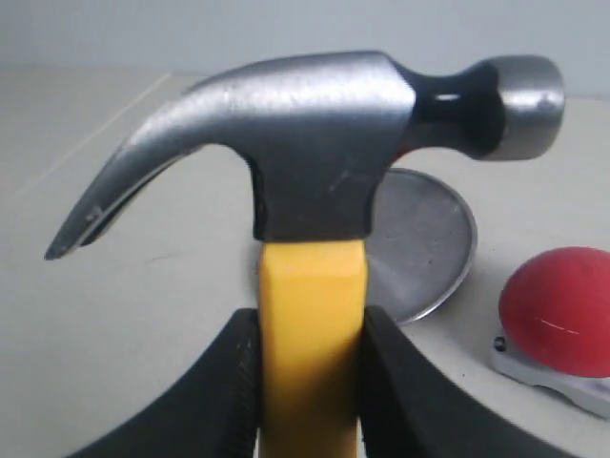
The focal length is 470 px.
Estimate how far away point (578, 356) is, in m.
0.270
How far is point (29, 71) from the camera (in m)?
1.164
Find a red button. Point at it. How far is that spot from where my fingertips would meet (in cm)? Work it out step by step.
Where the fingertips would meet: pixel (309, 342), depth ≈ 12.0 cm
Red button: pixel (561, 307), depth ≈ 27.9 cm
Ahead = object depth − fingertip depth = 27.9 − 12.0 = 15.9 cm
Right of the fingertips ≈ 15.0 cm
Down from the fingertips ≈ 2.3 cm
Total distance = √(ahead² + right² + down²) = √(15.9² + 15.0² + 2.3²) = 22.0 cm
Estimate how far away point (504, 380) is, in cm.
32.2
